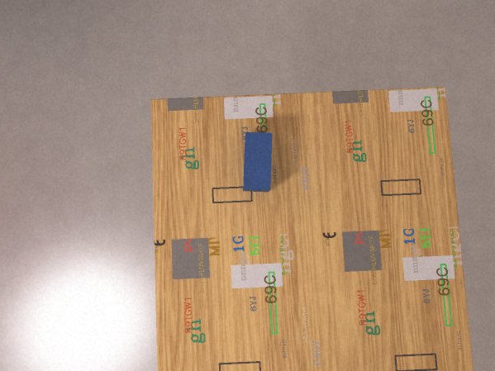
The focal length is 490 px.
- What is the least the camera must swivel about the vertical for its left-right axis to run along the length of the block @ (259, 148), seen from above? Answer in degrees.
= 88
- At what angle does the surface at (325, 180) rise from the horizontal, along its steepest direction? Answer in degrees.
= 0
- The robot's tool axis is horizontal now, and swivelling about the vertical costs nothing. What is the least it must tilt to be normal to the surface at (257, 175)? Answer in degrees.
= 90
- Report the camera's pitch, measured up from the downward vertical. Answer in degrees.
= 6
